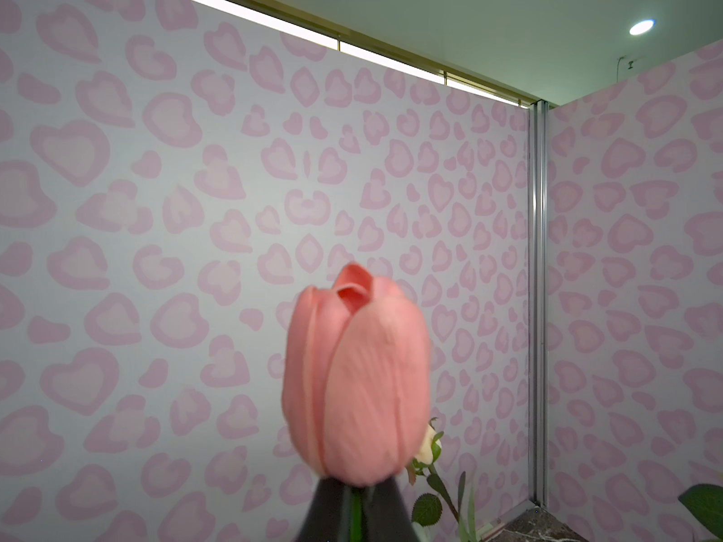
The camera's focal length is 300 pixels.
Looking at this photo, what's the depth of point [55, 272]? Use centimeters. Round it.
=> 35 centimeters
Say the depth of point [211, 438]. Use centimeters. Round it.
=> 44 centimeters
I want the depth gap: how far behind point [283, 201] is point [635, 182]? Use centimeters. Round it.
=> 14 centimeters
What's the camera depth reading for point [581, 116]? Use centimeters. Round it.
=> 71 centimeters
